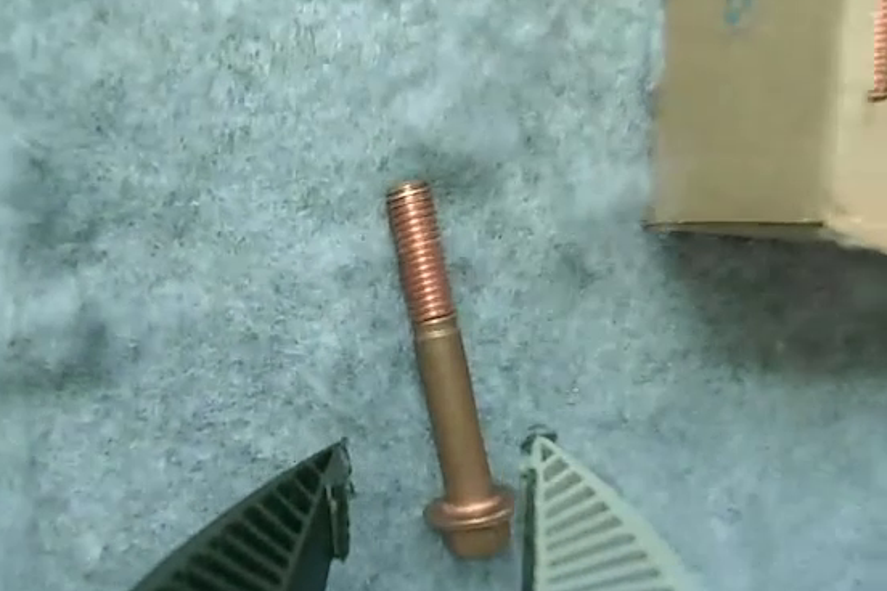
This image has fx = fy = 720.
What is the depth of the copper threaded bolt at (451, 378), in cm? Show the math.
Physical size ≈ 7.5 cm
Edges: (426, 183), (475, 555)
Size in pixels = √((475 - 426)² + (555 - 183)²) = 375 px
Distance from the camera = focal length · physical size / size in pixels = 720 · 7.5 / 375 = 14.4 cm
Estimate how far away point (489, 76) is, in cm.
14.6
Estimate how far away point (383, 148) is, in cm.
14.4
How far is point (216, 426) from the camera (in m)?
0.145
